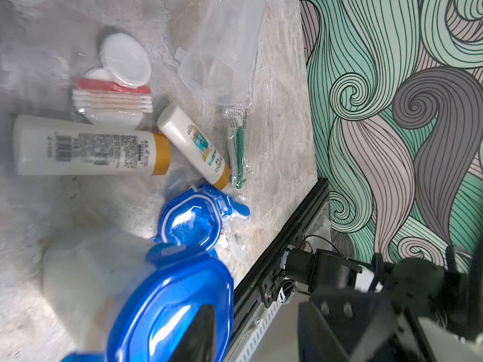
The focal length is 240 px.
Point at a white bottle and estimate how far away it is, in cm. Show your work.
Location: (85, 150)
Edges: (92, 125), (92, 174)
Apparent span = 174 - 125 = 49 px
Actual span ≈ 3.9 cm
Depth = focal length × actual span / apparent span = 240 × 3.9 / 49 = 19.1 cm
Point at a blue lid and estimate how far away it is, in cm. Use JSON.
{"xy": [172, 319], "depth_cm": 12.7}
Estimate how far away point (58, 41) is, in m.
0.190
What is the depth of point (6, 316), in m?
0.178
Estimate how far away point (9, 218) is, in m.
0.175
